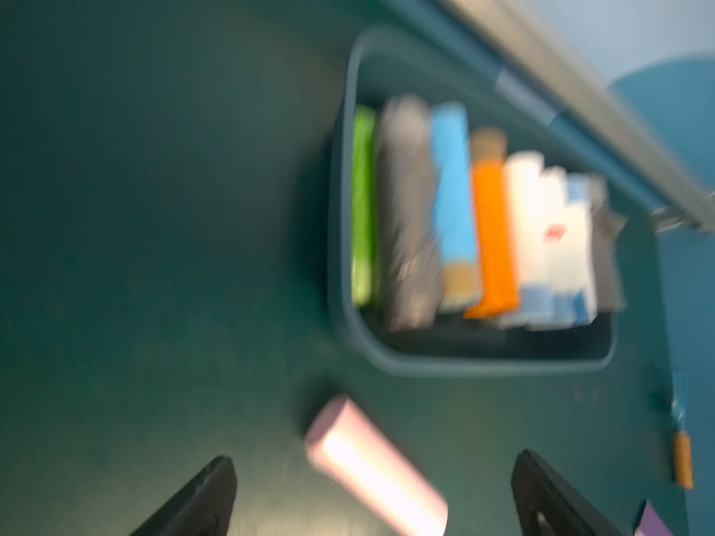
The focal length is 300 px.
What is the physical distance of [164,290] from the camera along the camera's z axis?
208 millimetres

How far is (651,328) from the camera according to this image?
20.69 inches

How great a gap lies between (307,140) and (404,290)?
165mm

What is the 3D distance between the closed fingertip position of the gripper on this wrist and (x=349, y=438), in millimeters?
127

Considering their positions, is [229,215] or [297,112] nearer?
[229,215]

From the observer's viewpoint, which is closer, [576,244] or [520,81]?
[576,244]

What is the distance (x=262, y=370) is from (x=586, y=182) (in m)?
0.385

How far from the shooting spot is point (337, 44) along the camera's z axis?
31.8cm

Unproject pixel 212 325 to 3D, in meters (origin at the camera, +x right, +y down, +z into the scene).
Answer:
(-0.102, 0.039, 0.216)

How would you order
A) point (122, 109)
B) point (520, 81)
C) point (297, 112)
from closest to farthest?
point (122, 109), point (297, 112), point (520, 81)

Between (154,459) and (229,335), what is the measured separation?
0.081m

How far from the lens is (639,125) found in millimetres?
439

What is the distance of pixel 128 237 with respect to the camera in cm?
20.6

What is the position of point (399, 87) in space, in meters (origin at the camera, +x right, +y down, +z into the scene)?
(0.038, -0.151, 0.280)

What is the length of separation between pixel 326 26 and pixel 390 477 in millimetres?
389

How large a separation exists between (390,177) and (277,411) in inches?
7.12

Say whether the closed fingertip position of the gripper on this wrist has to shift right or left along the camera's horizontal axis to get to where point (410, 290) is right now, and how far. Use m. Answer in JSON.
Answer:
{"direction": "right", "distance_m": 0.032}

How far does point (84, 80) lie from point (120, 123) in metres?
0.031

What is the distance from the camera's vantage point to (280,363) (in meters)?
0.230

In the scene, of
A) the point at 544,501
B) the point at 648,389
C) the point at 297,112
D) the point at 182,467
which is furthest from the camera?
the point at 648,389

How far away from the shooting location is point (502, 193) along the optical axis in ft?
0.839

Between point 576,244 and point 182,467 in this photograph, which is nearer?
point 182,467

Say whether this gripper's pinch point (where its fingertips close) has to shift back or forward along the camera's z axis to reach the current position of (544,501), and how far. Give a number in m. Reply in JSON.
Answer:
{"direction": "back", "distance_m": 0.021}

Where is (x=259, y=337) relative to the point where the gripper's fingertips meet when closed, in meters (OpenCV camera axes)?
(-0.078, -0.007, 0.136)

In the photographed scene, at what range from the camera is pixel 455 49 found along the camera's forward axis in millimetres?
402

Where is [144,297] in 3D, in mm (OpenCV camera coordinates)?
(-139, 19, 202)

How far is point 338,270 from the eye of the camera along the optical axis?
0.200m
